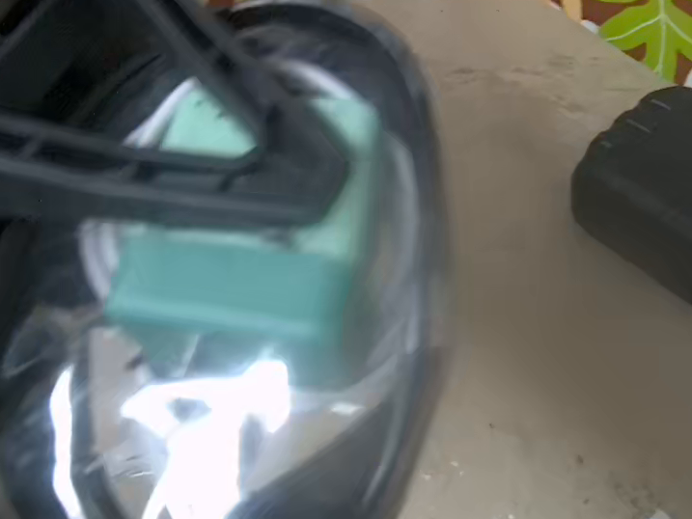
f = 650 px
What is the true 3D distance from point <374, 49> to point <32, 423>, in cm?
=> about 8.2 cm
I need to know: is point <32, 423> over 4.9 cm from the camera? Return a boolean.
=> true
Give me the range from the camera to point <55, 507>. Measure in cm.
=> about 9.9 cm
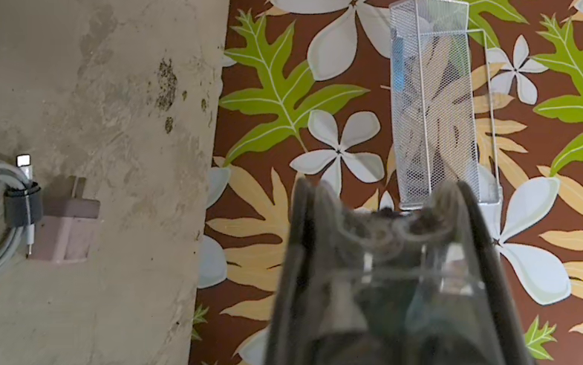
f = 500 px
What is the true 3D distance from point <515, 148> to point <18, 201>, in cm?
=> about 60.8 cm
I need to know: is point <246, 271> over 150 cm from the camera? Return a boolean.
=> false
Give me the range from the camera to point <18, 201>. Measure in cm.
=> about 41.0 cm
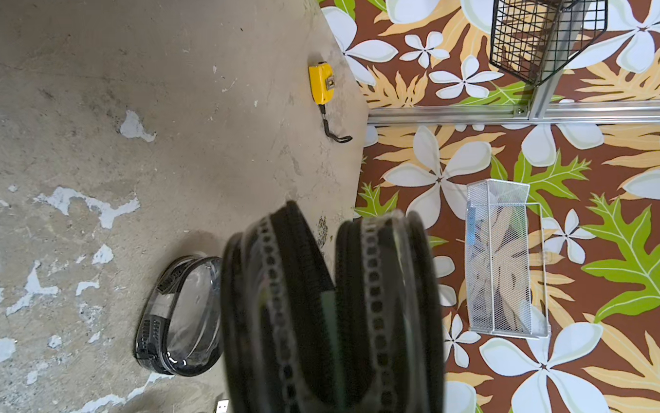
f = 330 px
What is the true 3D distance from point <54, 364> to point <180, 248>, in cm?
=> about 12.1 cm
I need to know: is point <180, 248> over 20 cm from the camera? Return a boolean.
=> true
Give me the range from the camera to point <235, 68>. Measure in cm.
=> about 38.0 cm
